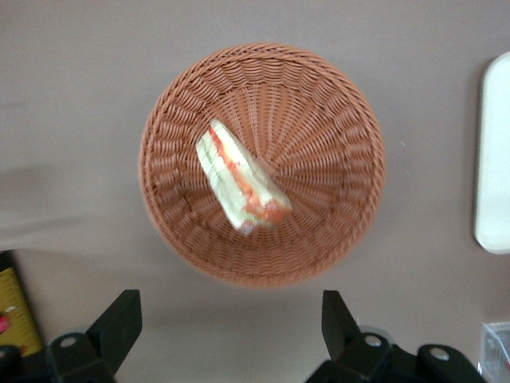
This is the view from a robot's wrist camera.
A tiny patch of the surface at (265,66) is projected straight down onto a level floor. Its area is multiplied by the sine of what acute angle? ~31 deg
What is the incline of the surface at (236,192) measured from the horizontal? ~51 deg
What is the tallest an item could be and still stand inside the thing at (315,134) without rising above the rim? ~0.046m
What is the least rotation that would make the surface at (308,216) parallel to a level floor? ~6 deg
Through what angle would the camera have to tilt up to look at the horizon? ~77 deg
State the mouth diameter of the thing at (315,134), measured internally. ~0.274m
